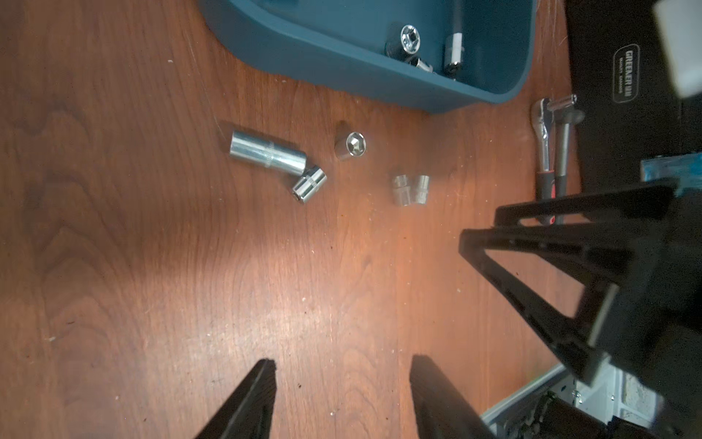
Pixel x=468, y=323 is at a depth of 286 mm.
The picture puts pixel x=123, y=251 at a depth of 142 mm.
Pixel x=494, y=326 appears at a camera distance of 310 mm.
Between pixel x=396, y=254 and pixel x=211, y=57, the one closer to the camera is pixel x=211, y=57.
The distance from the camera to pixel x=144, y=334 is 149 mm.
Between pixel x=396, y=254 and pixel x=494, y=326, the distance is 187 mm.
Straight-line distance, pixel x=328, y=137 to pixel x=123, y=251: 149 mm.
